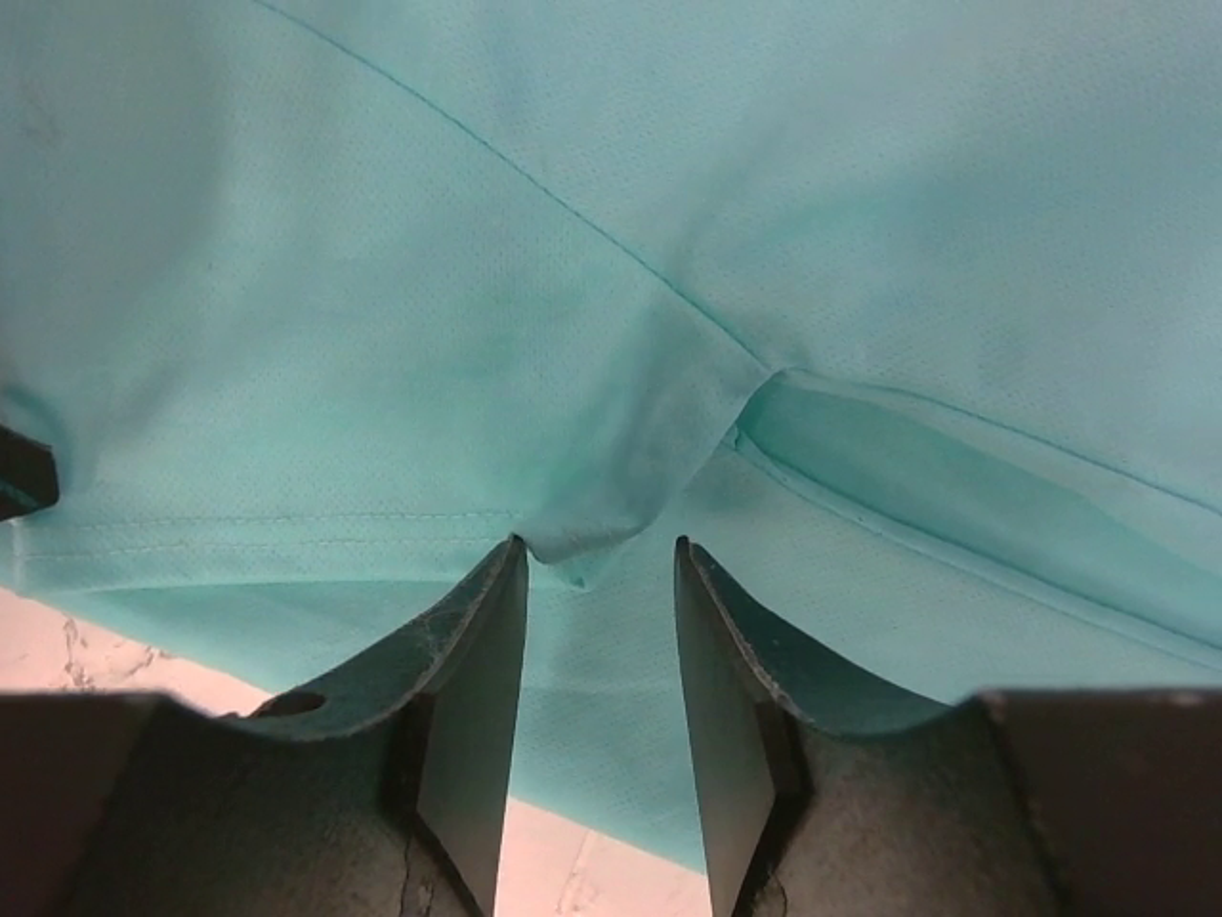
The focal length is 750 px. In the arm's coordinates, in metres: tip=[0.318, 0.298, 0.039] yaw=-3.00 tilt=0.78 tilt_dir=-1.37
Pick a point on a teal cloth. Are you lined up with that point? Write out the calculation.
Teal cloth: pixel (833, 291)
Going straight down, the gripper lands at: (603, 543)
Gap right in the picture ~ 0.050 m
Gap up in the picture ~ 0.056 m
Picture right, in the arm's axes = (cos(yaw), sin(yaw)) = (cos(-3.00), sin(-3.00)) = (-0.990, -0.141)
Picture up, in the arm's axes = (-sin(yaw), cos(yaw)) = (0.141, -0.990)
Move = gap right * picture right + gap up * picture up = 0.050 * (-0.990, -0.141) + 0.056 * (0.141, -0.990) = (-0.042, -0.062) m
New position = tip + move = (0.318, 0.298) + (-0.042, -0.062) = (0.276, 0.236) m
Distance to move = sqrt((-0.042)**2 + (-0.062)**2) = 0.075 m
Lined up (within 0.02 m)? 0.075 >= 0.02, so no
